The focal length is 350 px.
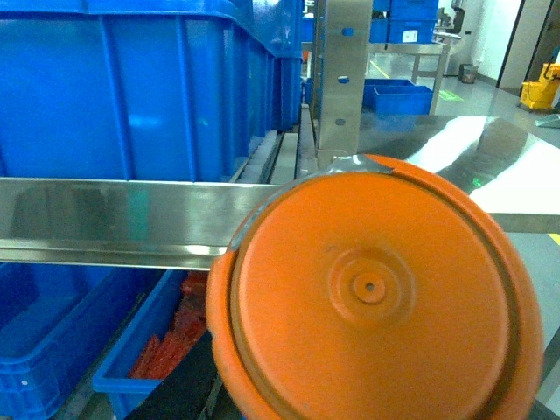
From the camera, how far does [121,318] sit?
972 millimetres

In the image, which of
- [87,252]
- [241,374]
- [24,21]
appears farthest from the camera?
[87,252]

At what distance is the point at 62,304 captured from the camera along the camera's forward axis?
1043 millimetres

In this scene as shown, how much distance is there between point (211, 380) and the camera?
0.07 m

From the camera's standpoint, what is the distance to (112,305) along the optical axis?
0.93m

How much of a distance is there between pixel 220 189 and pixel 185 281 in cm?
71.7

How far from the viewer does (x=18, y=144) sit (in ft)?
1.12

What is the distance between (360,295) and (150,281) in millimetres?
1175

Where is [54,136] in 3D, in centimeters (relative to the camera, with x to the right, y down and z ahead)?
(-22.4, -7.8, 33.7)

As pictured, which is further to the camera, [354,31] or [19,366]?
[19,366]

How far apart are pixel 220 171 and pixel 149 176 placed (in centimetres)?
7.1

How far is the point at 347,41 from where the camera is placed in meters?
0.39

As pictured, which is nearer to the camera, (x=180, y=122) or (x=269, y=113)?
(x=180, y=122)

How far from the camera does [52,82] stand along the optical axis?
31.5cm

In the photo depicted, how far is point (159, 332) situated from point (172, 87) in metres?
0.68

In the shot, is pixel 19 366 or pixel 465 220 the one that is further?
pixel 19 366

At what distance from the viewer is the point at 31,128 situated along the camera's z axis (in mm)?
334

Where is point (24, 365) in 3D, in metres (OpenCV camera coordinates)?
(-0.479, 0.269, 0.639)

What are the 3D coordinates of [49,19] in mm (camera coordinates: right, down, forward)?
(-199, -167, 294)

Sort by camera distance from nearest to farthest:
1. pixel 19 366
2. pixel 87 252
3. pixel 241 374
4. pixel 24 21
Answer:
pixel 241 374, pixel 24 21, pixel 87 252, pixel 19 366

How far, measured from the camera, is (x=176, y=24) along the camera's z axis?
11.27 inches

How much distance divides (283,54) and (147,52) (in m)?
0.49

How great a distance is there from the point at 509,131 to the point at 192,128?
0.95 meters
